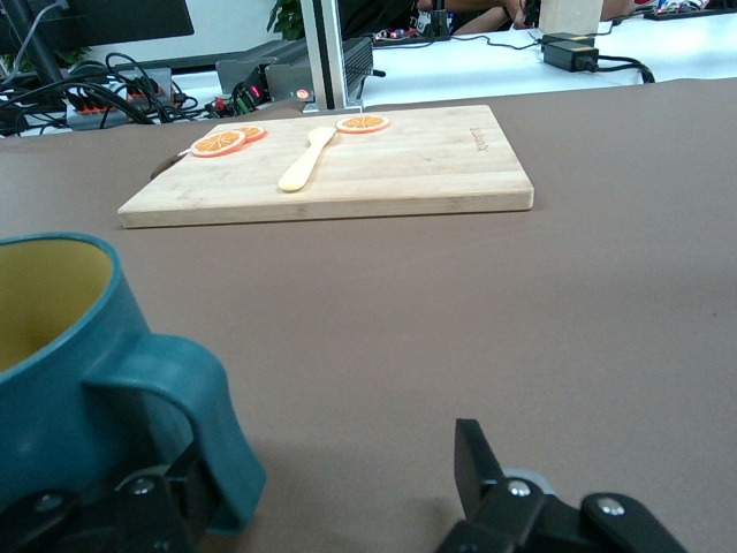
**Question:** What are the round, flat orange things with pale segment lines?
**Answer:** They look like orange slices.

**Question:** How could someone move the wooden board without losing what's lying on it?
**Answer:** Keep it level with both hands

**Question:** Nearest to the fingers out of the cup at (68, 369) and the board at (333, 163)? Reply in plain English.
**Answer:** The cup is the nearer one.

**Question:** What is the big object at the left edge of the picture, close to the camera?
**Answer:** A blue mug

